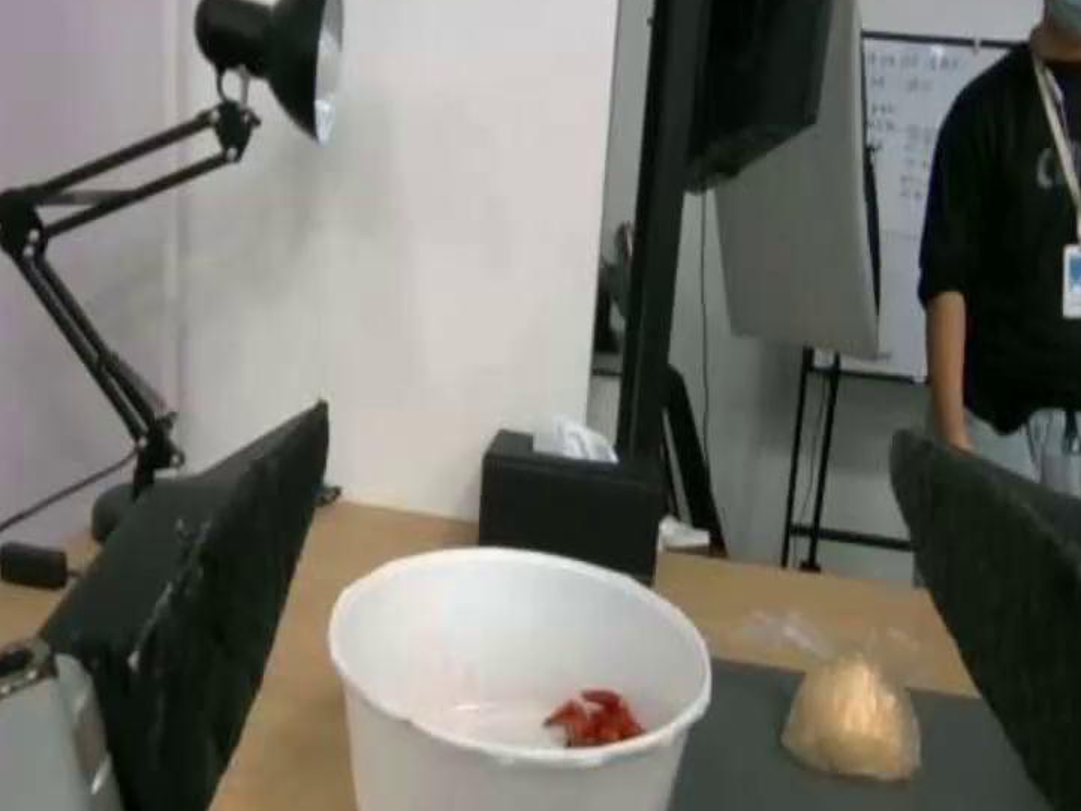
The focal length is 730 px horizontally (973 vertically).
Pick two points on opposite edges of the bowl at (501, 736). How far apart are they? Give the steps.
True span ~ 18.6 cm
Edges: (349, 736), (686, 736)
Apparent span = 686 - 349 = 337 px
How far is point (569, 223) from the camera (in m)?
0.890
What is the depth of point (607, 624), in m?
0.536
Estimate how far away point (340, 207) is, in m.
0.913
